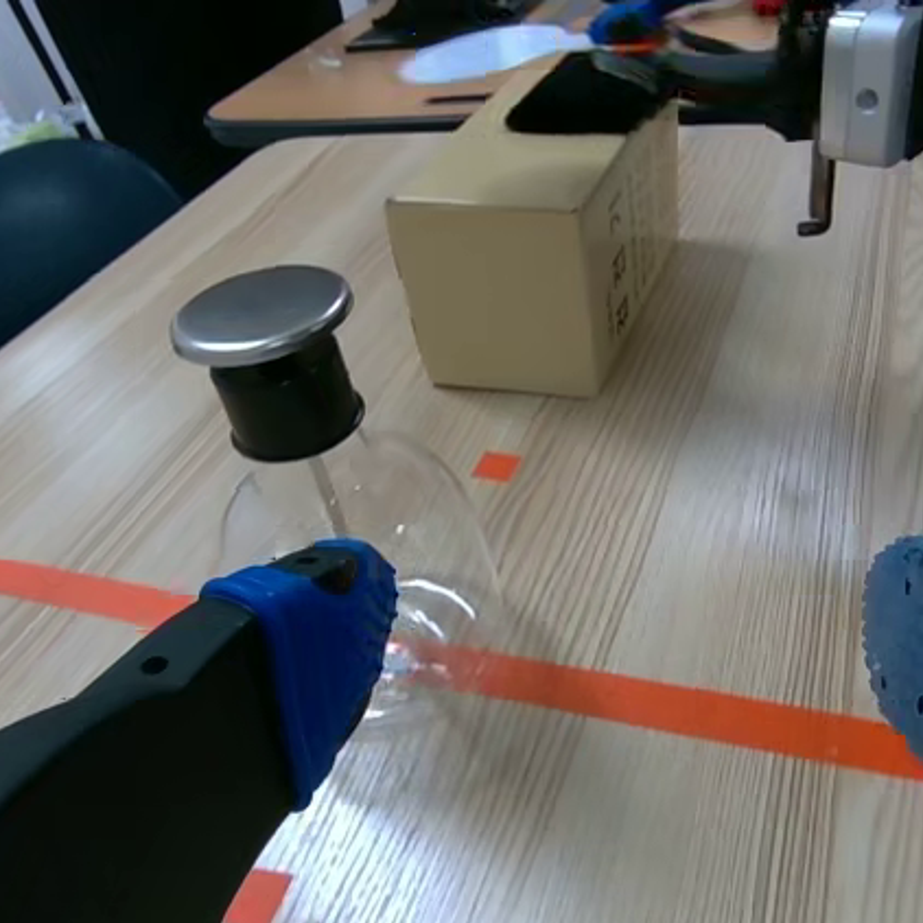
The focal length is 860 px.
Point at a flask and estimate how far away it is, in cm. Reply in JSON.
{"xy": [324, 475], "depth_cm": 25.5}
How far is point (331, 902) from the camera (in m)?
0.272
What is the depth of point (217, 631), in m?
0.094
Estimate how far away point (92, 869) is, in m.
0.075
